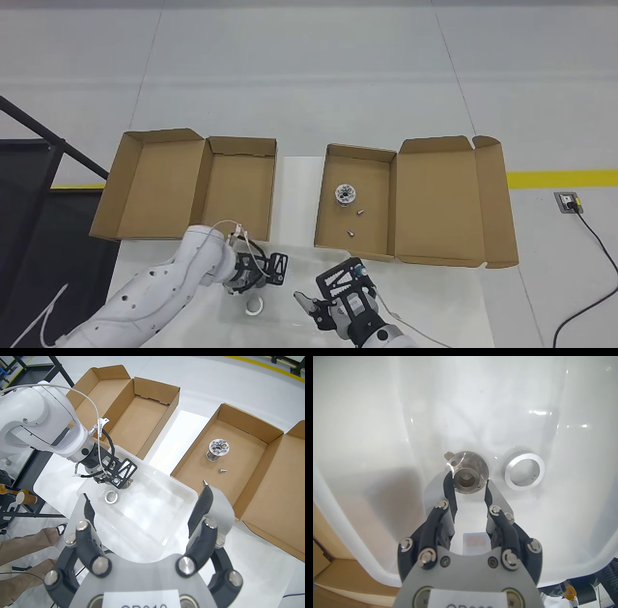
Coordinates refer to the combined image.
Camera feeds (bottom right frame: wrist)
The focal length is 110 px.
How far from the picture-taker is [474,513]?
171 mm

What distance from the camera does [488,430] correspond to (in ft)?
0.417

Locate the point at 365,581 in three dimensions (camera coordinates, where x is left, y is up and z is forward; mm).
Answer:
(185, -187, 194)

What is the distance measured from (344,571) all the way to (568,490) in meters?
0.441

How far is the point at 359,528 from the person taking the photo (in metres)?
0.070

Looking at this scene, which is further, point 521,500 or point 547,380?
point 521,500

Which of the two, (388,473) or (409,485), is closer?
(388,473)

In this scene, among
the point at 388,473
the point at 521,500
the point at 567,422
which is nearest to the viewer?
the point at 388,473

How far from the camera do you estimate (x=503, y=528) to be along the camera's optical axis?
7.5 centimetres

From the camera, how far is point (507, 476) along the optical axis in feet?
0.467

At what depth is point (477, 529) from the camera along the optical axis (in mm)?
185

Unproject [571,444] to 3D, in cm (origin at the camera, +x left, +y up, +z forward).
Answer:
(-13.4, 4.8, 13.2)

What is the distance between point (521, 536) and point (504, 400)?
0.421 feet

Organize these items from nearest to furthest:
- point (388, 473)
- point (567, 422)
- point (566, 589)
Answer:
1. point (388, 473)
2. point (567, 422)
3. point (566, 589)

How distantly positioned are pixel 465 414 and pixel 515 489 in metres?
0.109

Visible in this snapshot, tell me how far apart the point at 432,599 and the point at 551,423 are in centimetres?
18.0

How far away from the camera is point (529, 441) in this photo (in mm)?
132

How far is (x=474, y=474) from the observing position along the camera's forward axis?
124mm

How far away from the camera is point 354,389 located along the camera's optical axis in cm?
7.0

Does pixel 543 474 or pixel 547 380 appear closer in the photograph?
pixel 547 380

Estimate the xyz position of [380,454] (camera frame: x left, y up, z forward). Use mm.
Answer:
(68, 23, 92)

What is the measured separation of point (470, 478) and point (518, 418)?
0.083m

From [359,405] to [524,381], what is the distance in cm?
14.7
